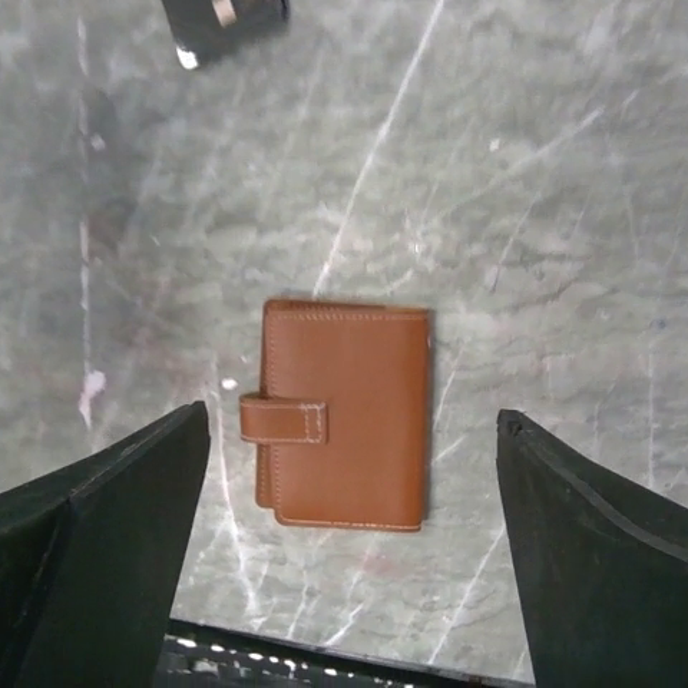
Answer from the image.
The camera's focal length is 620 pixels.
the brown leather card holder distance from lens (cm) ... 29.0
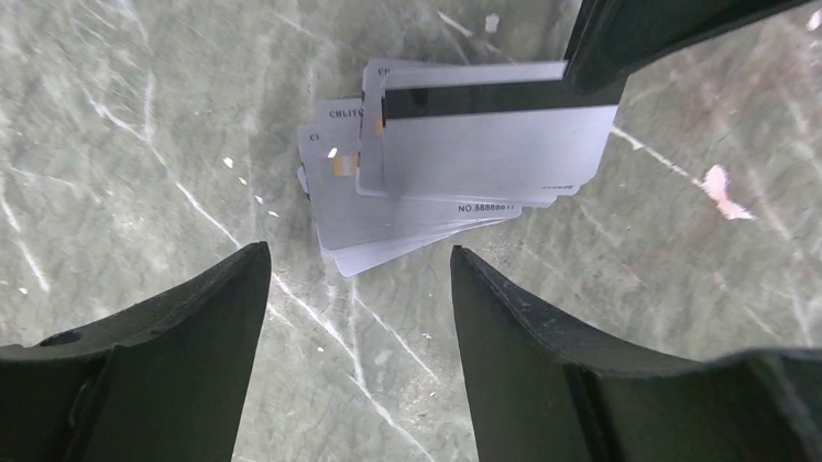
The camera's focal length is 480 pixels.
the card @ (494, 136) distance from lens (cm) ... 18.4
